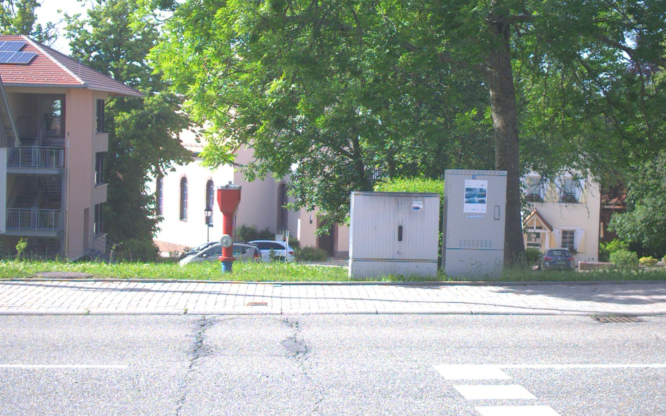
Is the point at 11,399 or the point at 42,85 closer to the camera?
the point at 11,399

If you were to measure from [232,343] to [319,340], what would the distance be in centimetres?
81

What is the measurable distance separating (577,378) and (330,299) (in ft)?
16.6

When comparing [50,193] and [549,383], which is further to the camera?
[50,193]

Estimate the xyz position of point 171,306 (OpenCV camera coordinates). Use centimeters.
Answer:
(-175, 107, 1354)

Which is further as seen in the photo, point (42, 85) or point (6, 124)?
point (42, 85)

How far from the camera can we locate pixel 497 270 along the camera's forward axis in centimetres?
1597

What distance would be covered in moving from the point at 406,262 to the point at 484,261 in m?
1.01

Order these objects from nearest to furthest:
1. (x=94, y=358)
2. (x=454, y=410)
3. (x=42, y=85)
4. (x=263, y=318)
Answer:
(x=454, y=410) → (x=94, y=358) → (x=263, y=318) → (x=42, y=85)

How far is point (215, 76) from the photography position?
1823cm

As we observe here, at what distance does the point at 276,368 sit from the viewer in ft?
32.4

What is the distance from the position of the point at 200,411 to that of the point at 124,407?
1.65ft

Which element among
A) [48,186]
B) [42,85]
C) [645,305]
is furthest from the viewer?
[48,186]

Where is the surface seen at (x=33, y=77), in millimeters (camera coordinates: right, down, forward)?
(-15008, -6497, 62458)

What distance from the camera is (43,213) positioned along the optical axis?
68553 mm

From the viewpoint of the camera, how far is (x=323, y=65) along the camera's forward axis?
15.7 m

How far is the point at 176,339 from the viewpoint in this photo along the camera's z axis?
11290 millimetres

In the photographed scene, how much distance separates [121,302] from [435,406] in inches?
242

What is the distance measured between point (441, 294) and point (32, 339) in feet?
17.5

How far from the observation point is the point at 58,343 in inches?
438

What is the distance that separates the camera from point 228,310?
13.3 metres

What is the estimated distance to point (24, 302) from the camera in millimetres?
13787

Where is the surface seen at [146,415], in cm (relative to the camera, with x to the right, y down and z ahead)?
(-119, 132, 795)
